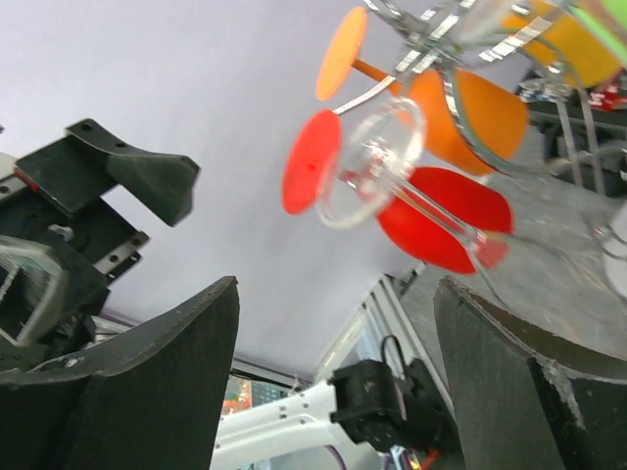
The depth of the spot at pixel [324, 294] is 80.2 centimetres.
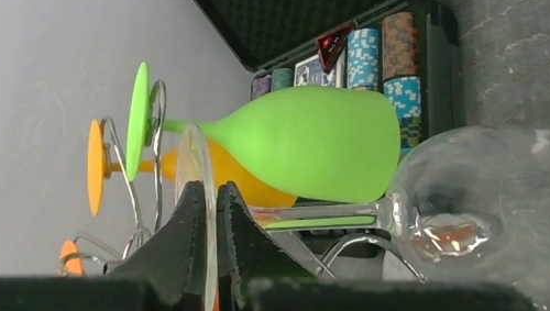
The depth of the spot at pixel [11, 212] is 60.3 centimetres.
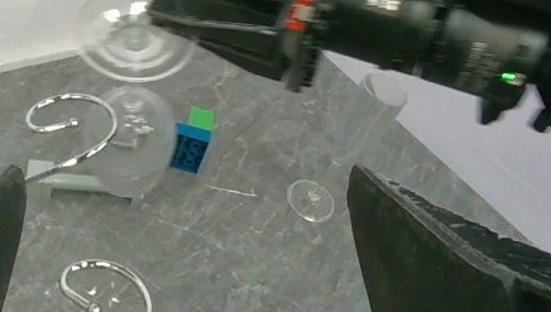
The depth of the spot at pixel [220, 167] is 74.3 centimetres.
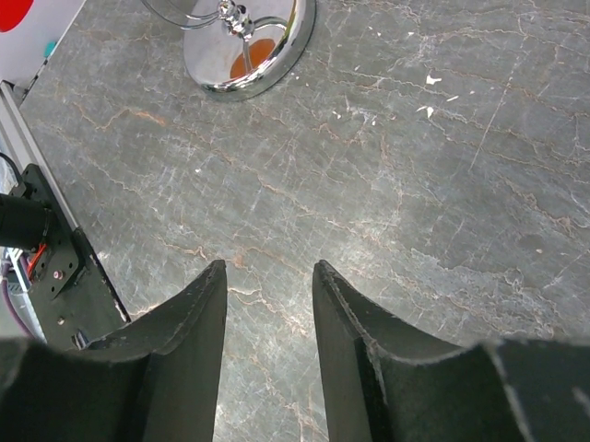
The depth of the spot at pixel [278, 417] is 31.1 centimetres.
